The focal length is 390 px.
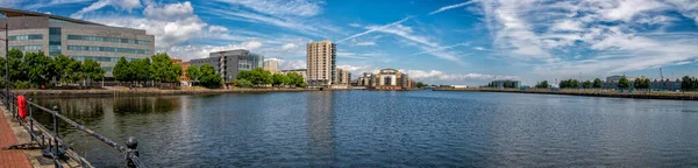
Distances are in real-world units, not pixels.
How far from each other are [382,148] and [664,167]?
1729cm

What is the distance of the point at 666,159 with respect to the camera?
2602cm

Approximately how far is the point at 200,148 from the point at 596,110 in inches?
3001

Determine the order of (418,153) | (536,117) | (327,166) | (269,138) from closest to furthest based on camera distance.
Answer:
(327,166)
(418,153)
(269,138)
(536,117)

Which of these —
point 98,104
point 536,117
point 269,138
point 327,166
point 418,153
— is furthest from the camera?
point 98,104

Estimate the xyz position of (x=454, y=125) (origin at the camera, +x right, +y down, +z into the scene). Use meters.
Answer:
(11.91, 4.67, 44.34)

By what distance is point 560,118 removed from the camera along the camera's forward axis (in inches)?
2199

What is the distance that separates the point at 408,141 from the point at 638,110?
6833 cm

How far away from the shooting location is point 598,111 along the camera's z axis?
72.6 m

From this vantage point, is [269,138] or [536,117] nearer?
[269,138]

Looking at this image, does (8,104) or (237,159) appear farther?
(8,104)

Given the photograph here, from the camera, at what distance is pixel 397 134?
3597 centimetres

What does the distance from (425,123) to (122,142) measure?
3147 centimetres

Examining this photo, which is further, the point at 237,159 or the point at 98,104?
the point at 98,104

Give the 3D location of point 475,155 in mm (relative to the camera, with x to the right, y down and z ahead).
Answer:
(8472, 4802, 26312)

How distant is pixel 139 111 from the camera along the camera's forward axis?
56.4m

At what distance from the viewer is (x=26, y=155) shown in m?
13.8

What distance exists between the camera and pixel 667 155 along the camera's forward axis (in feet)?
89.2

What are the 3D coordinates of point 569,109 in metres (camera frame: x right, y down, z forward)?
(44.95, 5.10, 79.94)

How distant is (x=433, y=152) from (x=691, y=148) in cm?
2056

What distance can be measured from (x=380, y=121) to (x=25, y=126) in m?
34.1

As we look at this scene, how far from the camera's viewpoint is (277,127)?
129 ft

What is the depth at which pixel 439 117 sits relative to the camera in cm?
5572
